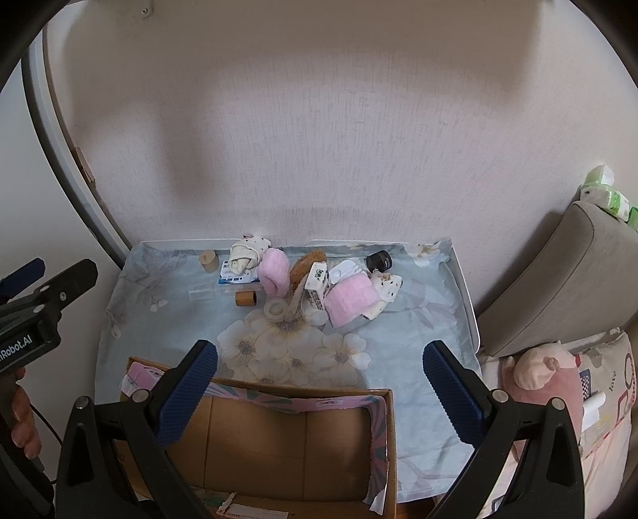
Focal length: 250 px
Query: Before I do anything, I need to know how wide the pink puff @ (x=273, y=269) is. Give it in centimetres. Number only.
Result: 4.5
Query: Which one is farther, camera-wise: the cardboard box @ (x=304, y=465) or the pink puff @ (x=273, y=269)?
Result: pink puff
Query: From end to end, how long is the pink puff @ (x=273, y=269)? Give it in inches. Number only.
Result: 2.8
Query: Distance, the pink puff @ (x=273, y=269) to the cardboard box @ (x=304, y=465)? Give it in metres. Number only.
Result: 0.267
